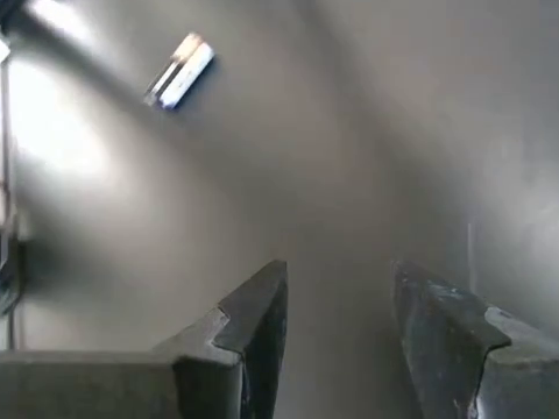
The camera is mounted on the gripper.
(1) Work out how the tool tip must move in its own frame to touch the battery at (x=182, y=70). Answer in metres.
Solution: Move the gripper 0.084 metres to the left, 0.056 metres up and 0.160 metres forward.
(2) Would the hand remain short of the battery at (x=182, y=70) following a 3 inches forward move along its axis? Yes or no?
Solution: Yes.
